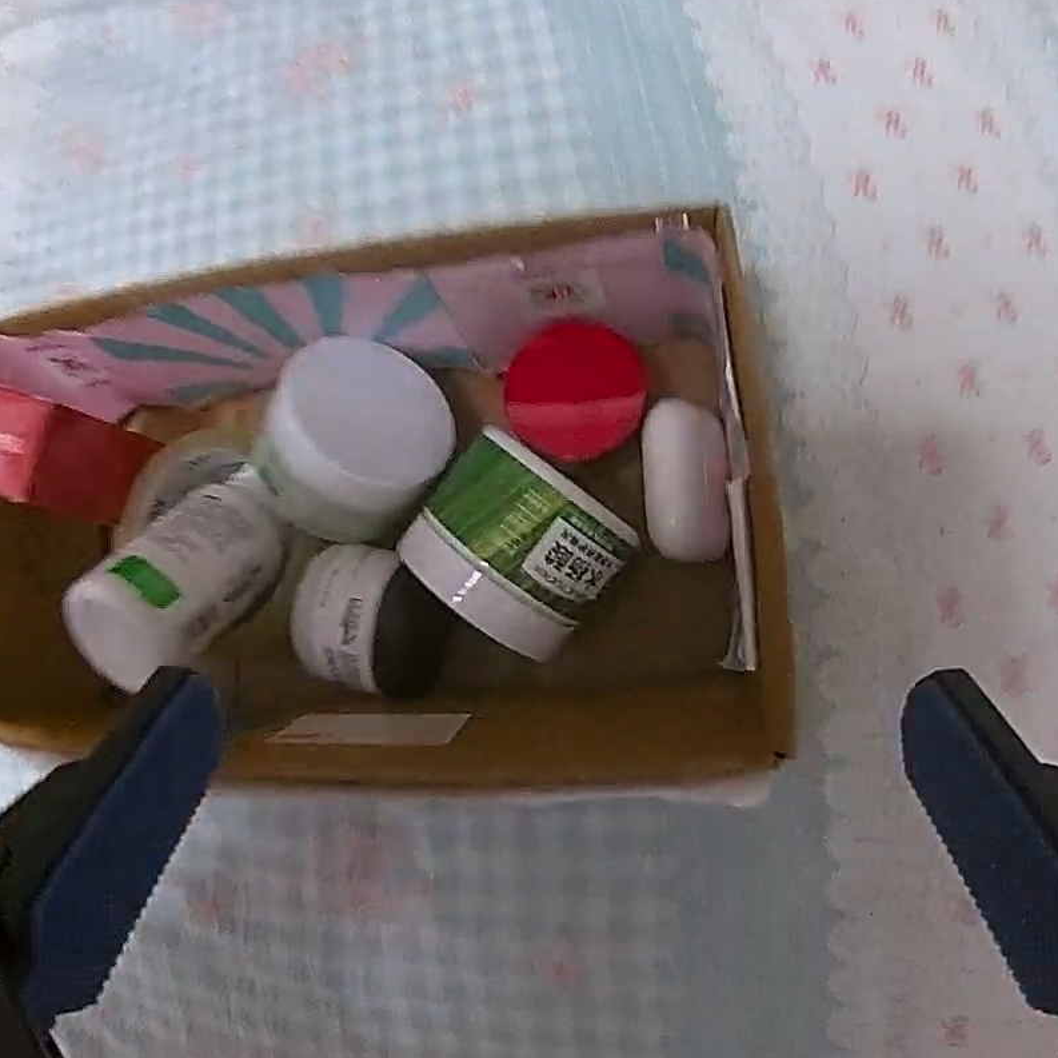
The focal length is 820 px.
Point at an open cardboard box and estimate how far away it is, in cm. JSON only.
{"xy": [554, 757], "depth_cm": 21.3}
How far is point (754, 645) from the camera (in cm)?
20.9
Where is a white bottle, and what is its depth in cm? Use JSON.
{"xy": [180, 563], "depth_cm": 25.8}
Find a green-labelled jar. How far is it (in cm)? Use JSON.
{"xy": [520, 543], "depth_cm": 24.6}
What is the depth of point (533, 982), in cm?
26.5
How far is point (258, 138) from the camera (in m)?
0.377
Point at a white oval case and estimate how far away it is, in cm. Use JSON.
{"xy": [683, 479], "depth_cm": 26.8}
